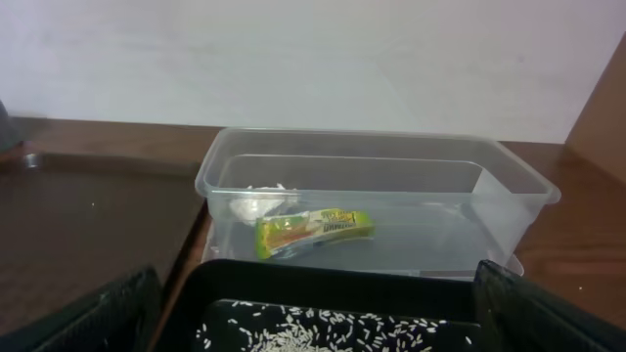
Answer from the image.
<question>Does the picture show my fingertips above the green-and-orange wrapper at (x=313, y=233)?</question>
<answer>no</answer>
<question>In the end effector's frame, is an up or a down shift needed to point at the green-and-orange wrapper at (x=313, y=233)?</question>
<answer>down</answer>
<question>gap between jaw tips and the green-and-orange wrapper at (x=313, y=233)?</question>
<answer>219 millimetres</answer>
